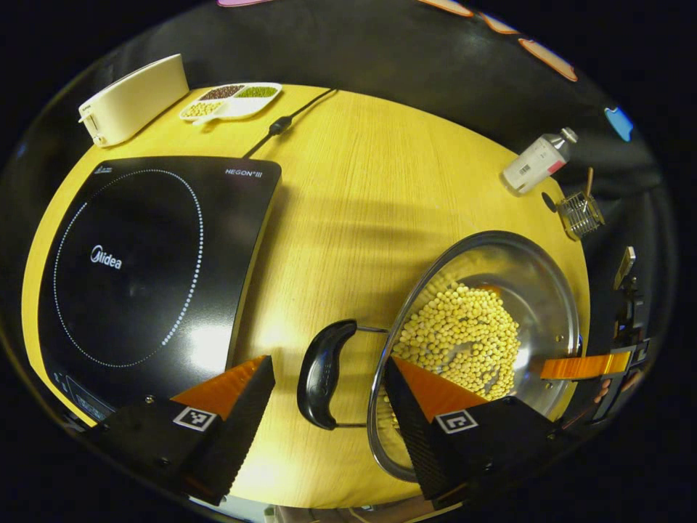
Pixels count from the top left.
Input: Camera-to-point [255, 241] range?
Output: approx. 15.6cm
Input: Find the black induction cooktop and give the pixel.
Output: [142, 269]
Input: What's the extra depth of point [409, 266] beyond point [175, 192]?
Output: approx. 8.1cm
